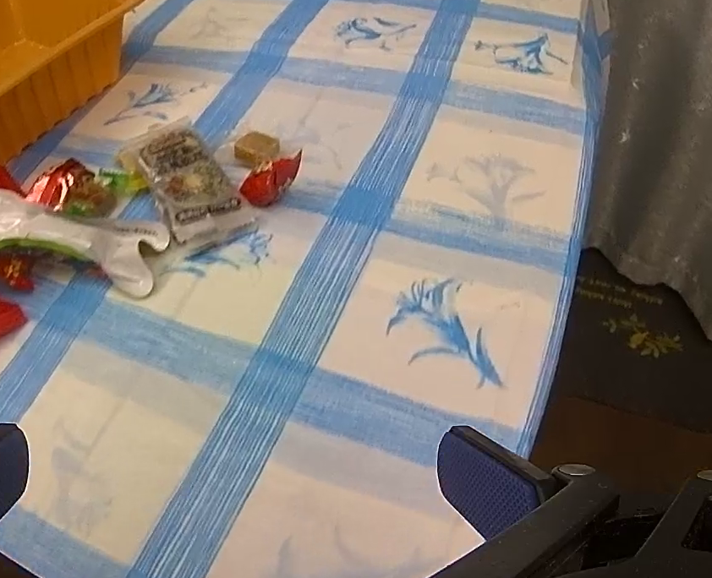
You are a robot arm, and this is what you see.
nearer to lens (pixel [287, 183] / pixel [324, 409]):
pixel [324, 409]
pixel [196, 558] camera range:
8.8 inches
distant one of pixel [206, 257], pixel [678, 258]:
pixel [678, 258]
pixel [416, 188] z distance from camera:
13.4 inches
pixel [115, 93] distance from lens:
16.6 inches
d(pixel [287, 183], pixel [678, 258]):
39.5 inches
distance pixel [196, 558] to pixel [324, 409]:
3.2 inches
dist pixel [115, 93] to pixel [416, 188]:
9.4 inches
